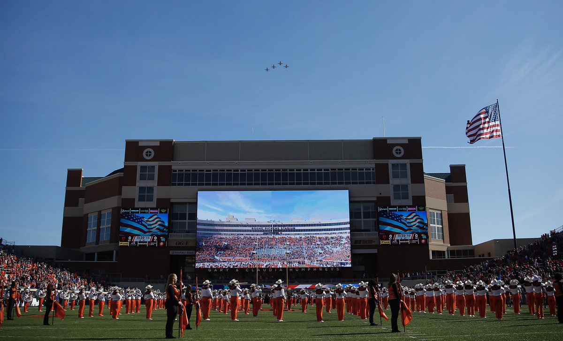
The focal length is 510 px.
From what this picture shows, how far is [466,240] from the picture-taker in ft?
230

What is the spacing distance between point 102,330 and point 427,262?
49.5 m

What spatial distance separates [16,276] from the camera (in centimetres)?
4300

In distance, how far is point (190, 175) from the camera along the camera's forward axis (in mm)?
63656

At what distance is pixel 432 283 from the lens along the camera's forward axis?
33.9 m

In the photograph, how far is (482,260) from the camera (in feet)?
201

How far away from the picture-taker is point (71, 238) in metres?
72.4

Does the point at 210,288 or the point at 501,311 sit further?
the point at 210,288

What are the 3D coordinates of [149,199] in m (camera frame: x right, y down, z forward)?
(-16.26, 3.52, 62.88)

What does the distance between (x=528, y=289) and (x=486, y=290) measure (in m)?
2.69

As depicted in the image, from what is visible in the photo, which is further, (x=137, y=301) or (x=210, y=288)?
(x=137, y=301)

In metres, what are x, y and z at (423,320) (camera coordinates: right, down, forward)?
(5.94, 6.27, 21.38)

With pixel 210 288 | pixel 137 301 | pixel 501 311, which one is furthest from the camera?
pixel 137 301

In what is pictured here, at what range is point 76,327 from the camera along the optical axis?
19.2m

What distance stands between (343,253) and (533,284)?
3913cm

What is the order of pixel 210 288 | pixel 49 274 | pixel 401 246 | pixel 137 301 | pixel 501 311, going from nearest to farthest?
pixel 501 311
pixel 210 288
pixel 137 301
pixel 49 274
pixel 401 246

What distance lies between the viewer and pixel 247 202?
201 ft

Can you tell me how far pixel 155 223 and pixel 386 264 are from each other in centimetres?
2804

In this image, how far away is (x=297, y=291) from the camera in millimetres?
52438

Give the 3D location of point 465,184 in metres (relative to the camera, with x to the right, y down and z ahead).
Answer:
(25.81, 1.98, 71.75)

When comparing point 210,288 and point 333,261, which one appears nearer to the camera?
point 210,288

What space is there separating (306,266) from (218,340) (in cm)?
4660

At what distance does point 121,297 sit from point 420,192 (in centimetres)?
4451
